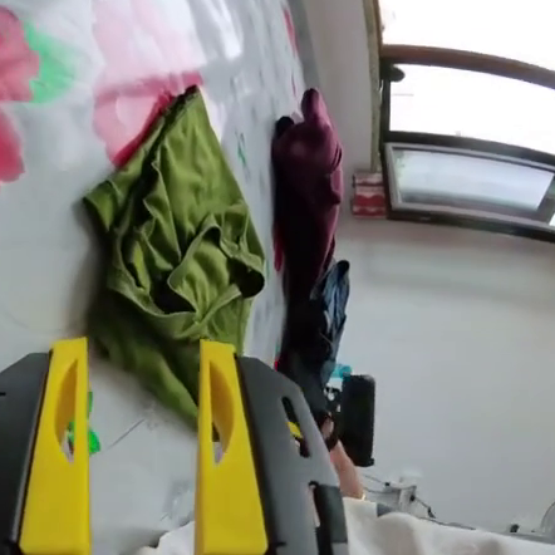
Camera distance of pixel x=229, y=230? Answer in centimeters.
33 centimeters.
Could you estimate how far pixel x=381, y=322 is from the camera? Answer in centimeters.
201 centimeters.
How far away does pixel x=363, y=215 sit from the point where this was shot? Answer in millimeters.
2260 millimeters.
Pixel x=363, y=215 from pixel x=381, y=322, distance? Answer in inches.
26 inches.
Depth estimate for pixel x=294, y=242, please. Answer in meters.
0.85 meters.
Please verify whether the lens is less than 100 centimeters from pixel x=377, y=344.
No.
